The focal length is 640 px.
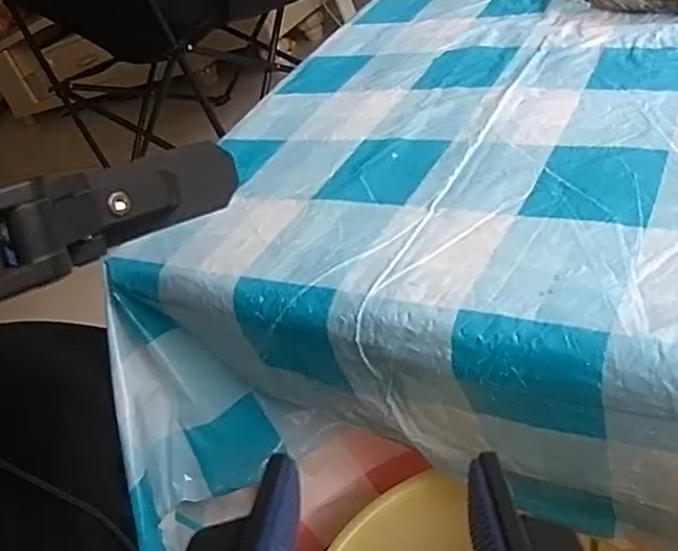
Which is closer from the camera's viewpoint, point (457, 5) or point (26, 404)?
point (26, 404)

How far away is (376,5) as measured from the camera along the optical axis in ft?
1.701

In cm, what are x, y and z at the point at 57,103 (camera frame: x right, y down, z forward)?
(-119.4, -73.7, 247.6)

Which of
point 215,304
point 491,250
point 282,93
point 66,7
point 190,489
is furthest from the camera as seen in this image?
point 66,7

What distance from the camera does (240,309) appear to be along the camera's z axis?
282mm

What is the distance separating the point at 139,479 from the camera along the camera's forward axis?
33.5 cm

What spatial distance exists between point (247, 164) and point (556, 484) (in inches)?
9.69

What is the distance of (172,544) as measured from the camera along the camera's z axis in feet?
1.140

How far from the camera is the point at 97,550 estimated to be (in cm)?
30.5

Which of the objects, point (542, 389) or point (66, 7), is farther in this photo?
point (66, 7)

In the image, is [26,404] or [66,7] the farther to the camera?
[66,7]

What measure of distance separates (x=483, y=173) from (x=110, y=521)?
10.40 inches

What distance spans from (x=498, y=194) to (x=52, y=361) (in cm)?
25.8

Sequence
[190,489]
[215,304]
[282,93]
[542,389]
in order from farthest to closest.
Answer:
[282,93] > [190,489] > [215,304] > [542,389]

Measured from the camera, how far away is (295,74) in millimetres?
459

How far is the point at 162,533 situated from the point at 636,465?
0.859 ft

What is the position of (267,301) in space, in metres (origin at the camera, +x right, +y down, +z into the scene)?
(-0.030, 0.011, 0.272)

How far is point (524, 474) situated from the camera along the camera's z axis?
0.272 metres

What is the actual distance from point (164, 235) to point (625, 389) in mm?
250

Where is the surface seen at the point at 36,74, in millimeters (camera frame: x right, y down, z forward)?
(-1282, -858, 2407)

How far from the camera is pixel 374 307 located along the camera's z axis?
0.242 meters

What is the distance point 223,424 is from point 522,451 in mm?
182

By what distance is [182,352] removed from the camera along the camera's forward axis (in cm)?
35.0
